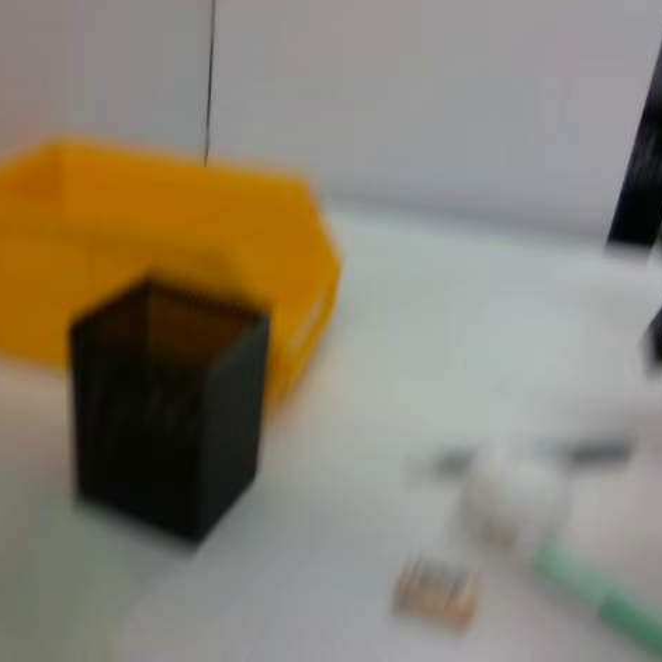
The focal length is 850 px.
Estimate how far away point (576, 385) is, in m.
0.59
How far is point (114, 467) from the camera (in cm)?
40.3
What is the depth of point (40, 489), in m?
0.46
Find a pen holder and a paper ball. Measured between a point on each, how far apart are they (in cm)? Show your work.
Pen holder: pixel (170, 411), depth ≈ 37.0 cm
Paper ball: pixel (515, 501), depth ≈ 44.3 cm
Gap in the image plane ≈ 18.1 cm
Depth gap = 44.3 − 37.0 = 7.3 cm
Straight-line distance = √(gap in the image plane² + depth gap²) = √(18.1² + 7.3²) = 19.5 cm
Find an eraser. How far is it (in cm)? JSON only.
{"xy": [437, 591], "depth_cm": 39.5}
